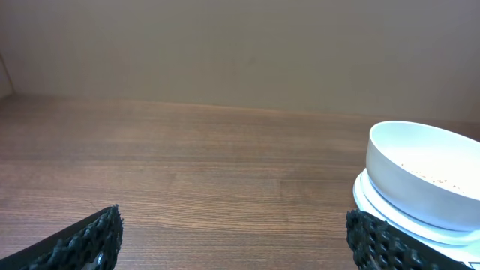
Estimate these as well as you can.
(1) Which side would I find the white bowl seen at (421, 154) on relative to my fingers, left or right?
Solution: Right.
(2) Do you know how far the fingertips are from the white scale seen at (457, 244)?
Solution: About 30.7 cm.
(3) Along the approach vector, what's the offset from the TCP to the white bowl seen at (421, 154)?
Solution: About 24.3 cm.
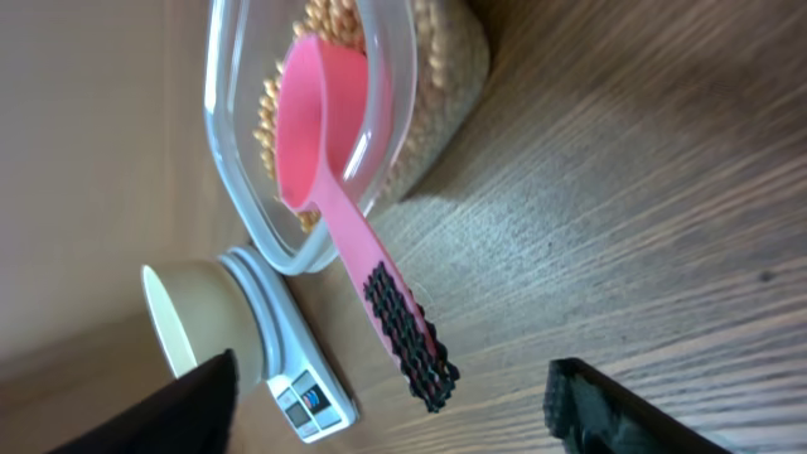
(4) Which side would I find the pink scoop on relative to my fingers, left or right?
Solution: Left.
(5) Do you know how far the fingertips are from the white scale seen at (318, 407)?
Solution: About 33.5 cm.
(6) Along the approach vector, what's the offset from the TCP to the pink scoop?
Solution: About 12.5 cm.
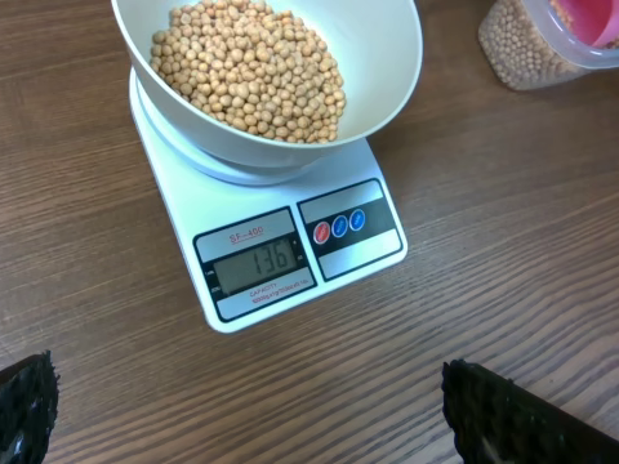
(7) Which side would I find the pink scoop on relative to my fingers, left or right?
Solution: Right.
(8) Do you know how far the fingertips are from the white scale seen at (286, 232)?
Solution: About 17.9 cm.
(9) Along the approach vector, what's the offset from the TCP to the pink scoop?
Solution: About 31.6 cm.
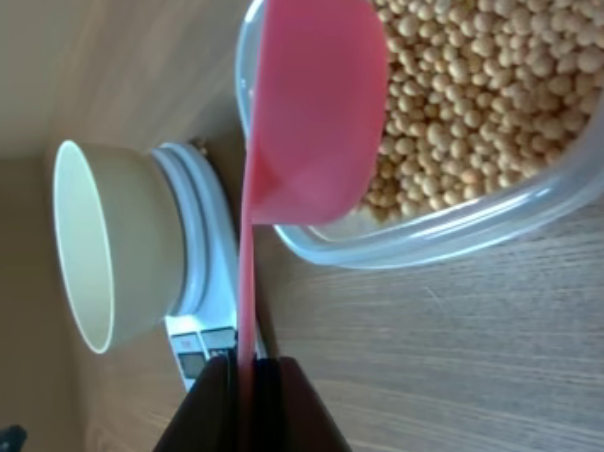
(10) Which side would I find the white scale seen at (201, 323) on relative to my fingers, left or right?
Solution: Left.
(11) Along the approach vector, what's the offset from the TCP to the white scale?
Solution: About 28.4 cm.
